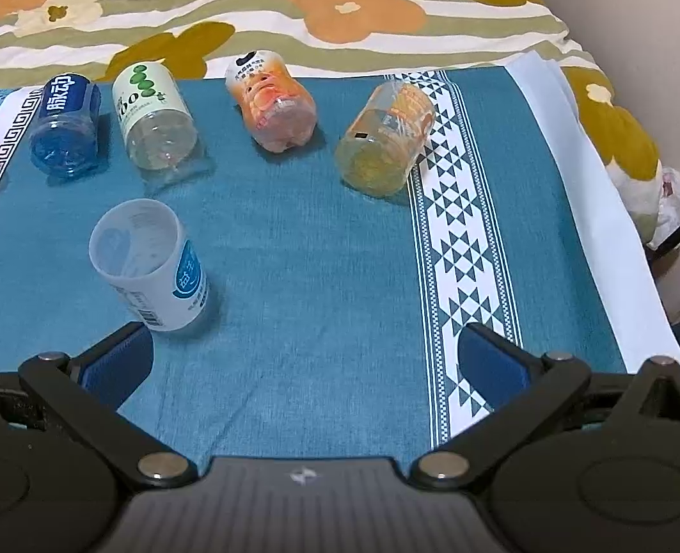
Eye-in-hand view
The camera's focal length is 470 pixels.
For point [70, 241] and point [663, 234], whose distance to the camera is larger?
That's point [663, 234].

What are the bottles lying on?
They are lying on a blue-green cloth with white patterned bands.

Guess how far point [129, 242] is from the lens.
Close to 279 mm.

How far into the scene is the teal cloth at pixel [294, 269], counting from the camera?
339 mm from the camera.

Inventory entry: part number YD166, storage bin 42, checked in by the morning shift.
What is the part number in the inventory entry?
The part number is YD166.

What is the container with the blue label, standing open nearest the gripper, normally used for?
Holding food or drink

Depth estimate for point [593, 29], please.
Close to 883 mm.

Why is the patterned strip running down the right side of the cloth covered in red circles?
The strip isn't covered in red circles; it has dark blue-green geometric shapes on white.

